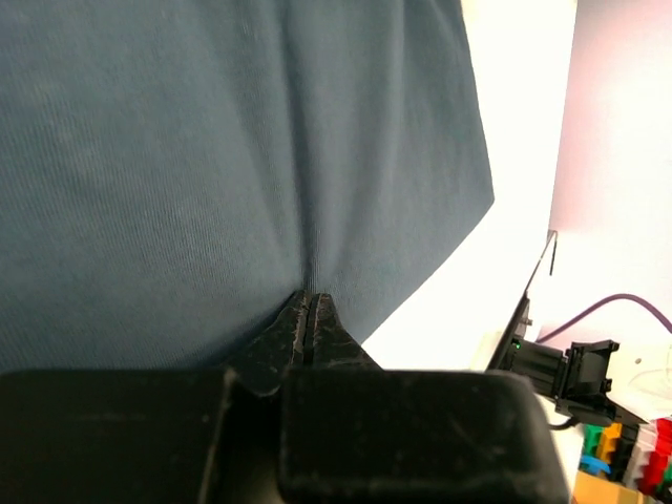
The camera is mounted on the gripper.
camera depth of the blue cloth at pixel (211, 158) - 4.0 inches
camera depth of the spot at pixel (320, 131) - 5.2 inches
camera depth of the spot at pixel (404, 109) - 6.8 inches
